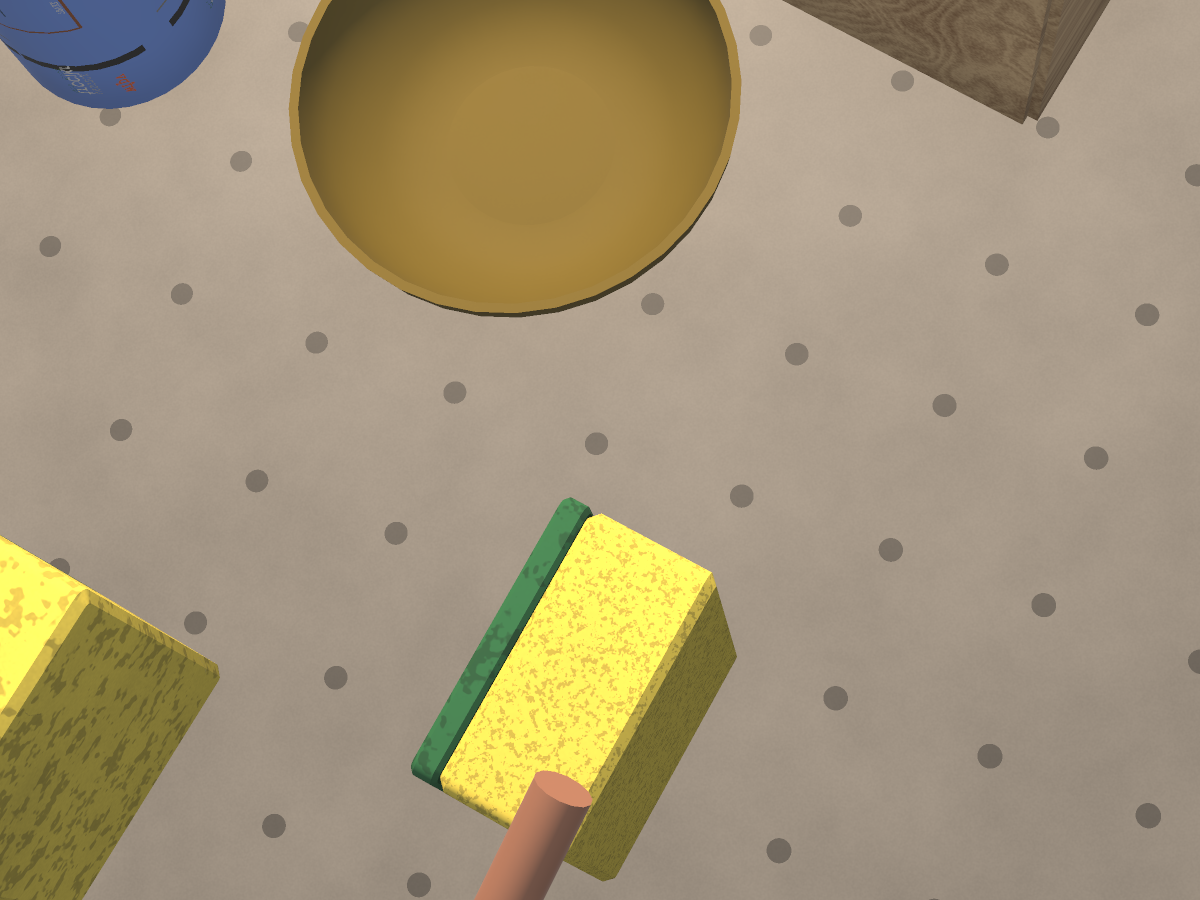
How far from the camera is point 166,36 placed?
0.722m

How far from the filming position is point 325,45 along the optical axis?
714 mm

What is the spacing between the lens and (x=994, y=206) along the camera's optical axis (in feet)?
2.351

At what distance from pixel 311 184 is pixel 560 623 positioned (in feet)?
0.972

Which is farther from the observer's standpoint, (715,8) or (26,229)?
(26,229)

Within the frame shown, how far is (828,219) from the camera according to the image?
28.40 inches

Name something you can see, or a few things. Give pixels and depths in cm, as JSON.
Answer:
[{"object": "sponge", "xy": [585, 683], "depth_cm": 43.0}]

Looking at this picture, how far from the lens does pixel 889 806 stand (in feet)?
2.214

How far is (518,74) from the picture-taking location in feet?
2.428

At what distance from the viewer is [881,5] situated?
27.52 inches

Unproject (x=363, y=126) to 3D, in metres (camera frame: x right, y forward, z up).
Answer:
(-0.077, 0.728, 0.105)

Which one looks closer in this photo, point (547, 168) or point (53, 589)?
point (53, 589)

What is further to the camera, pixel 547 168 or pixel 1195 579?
pixel 547 168

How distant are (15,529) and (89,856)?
0.810 feet

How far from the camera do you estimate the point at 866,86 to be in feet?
2.398

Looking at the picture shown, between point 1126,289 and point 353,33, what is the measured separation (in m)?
0.260

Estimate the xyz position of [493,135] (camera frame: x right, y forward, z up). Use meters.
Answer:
(-0.035, 0.736, 0.103)

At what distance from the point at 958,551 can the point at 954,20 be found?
0.531 ft
